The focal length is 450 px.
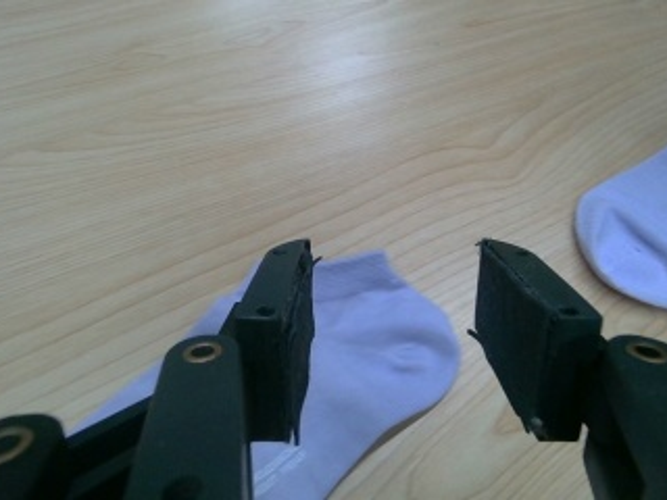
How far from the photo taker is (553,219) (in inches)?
9.14

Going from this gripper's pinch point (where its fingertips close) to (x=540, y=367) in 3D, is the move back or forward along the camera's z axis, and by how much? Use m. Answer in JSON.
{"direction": "back", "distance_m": 0.040}

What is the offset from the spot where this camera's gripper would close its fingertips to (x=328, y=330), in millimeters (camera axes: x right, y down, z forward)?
(-15, 25, 73)

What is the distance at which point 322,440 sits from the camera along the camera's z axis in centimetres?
16.4

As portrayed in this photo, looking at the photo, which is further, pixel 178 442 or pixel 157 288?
pixel 157 288

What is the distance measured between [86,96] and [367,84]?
0.546 feet

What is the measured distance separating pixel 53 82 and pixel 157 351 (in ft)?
0.622

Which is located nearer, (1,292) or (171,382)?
(171,382)

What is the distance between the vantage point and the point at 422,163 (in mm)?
249

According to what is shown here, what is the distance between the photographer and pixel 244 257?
21.1 cm

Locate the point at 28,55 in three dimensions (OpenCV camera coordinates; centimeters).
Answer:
(-18.8, -12.0, 28.3)

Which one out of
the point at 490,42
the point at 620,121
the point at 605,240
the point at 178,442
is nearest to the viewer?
the point at 178,442

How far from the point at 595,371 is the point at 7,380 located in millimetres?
199

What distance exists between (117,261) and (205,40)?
17.3 cm

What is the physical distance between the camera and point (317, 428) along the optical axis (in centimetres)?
16.6

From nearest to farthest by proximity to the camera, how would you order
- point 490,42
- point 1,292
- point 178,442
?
point 178,442, point 1,292, point 490,42

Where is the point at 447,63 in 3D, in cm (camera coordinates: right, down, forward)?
(7.7, -12.6, 30.2)

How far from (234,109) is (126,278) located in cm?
11.9

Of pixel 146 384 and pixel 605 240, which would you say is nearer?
pixel 146 384

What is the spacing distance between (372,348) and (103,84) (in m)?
0.224

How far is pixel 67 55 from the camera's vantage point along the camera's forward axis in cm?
28.5

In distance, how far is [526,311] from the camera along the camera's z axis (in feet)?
0.259

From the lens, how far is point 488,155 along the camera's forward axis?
25.6cm

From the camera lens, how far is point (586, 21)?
0.342m

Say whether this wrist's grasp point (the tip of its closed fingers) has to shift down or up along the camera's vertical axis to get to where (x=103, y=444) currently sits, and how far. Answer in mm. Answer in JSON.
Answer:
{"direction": "down", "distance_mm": 20}

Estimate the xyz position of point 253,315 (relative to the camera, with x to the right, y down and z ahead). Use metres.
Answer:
(-0.013, 0.011, 0.074)

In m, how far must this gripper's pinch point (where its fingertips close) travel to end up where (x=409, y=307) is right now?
0.084
